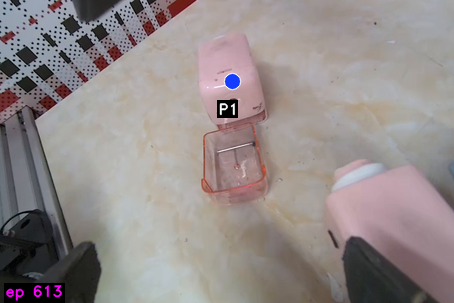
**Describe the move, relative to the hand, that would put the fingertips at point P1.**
0.010 m to the right, then 0.015 m up, then 0.145 m forward

